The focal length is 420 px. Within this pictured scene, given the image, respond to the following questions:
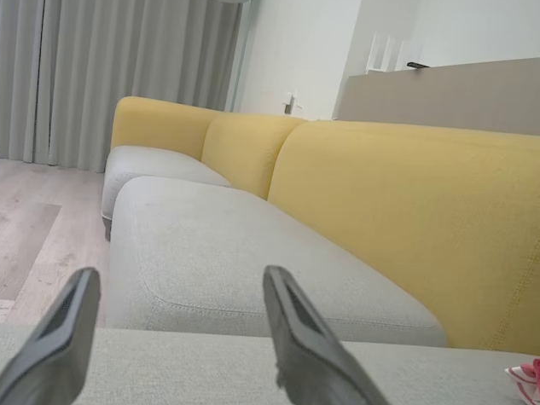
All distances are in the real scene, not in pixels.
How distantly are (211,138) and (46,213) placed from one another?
3.696 feet

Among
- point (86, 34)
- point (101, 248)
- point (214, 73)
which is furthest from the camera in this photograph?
point (214, 73)

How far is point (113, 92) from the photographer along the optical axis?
335.4cm

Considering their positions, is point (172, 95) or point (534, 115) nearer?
point (534, 115)

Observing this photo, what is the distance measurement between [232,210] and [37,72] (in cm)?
281.4

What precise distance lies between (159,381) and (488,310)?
0.647 m

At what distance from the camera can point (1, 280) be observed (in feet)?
3.748

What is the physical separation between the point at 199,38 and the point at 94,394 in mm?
3610

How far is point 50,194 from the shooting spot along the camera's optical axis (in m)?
2.288

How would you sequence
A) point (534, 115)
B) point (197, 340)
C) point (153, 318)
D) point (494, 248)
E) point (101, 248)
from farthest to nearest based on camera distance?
point (101, 248), point (534, 115), point (494, 248), point (153, 318), point (197, 340)

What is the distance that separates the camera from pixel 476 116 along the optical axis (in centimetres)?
129.7

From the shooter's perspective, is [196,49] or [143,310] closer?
[143,310]

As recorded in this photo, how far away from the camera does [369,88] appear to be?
1806 millimetres

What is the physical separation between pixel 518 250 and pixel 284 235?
426mm

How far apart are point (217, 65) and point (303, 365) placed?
148.77 inches

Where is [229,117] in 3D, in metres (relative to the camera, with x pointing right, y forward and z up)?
(-0.242, 2.442, 0.485)

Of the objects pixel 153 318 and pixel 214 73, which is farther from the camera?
pixel 214 73

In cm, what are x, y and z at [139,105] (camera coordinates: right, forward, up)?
(-85.8, 271.1, 64.8)

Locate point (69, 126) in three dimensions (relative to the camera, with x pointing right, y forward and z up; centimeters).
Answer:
(-164.5, 326.5, 64.7)

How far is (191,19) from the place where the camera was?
348.4cm

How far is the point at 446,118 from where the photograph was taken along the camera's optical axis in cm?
139.6

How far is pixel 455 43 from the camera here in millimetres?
1751

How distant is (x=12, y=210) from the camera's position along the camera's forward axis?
1857mm
